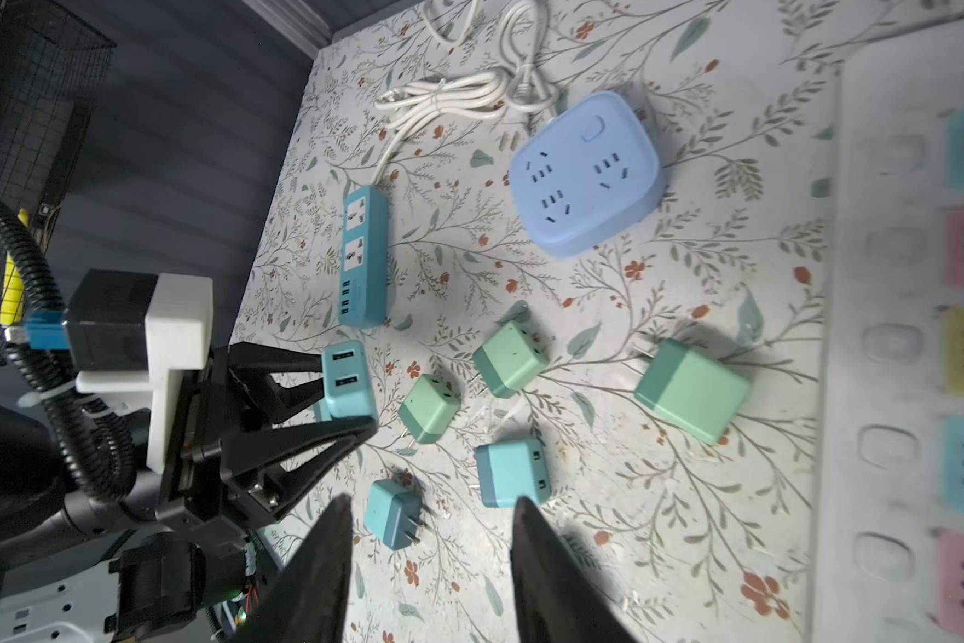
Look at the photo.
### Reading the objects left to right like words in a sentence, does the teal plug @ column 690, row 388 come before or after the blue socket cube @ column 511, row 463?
after

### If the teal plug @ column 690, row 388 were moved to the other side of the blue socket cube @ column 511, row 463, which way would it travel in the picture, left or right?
left

